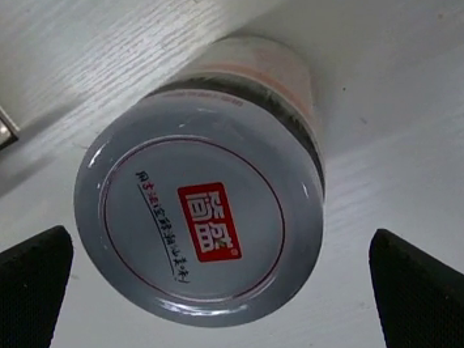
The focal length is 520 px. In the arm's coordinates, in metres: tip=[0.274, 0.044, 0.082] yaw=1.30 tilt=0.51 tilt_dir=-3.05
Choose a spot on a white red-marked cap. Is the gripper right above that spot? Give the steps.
White red-marked cap: at (199, 192)
Where the gripper would land: (218, 238)
Gap right in the picture ≈ 0.002 m
Gap up in the picture ≈ 0.026 m
Picture right, in the arm's axes = (cos(yaw), sin(yaw)) = (cos(1.30), sin(1.30)) = (0.267, 0.964)
Picture up, in the arm's axes = (-sin(yaw), cos(yaw)) = (-0.964, 0.267)
Move = gap right × picture right + gap up × picture up = 0.002 × (0.267, 0.964) + 0.026 × (-0.964, 0.267) = (-0.025, 0.009) m
New position = tip + move = (0.274, 0.044) + (-0.025, 0.009) = (0.249, 0.053) m
Length of the move = √((-0.025)² + 0.009²) = 0.027 m
Lined up (within 0.02 m)? 0.027 ≥ 0.02, so no
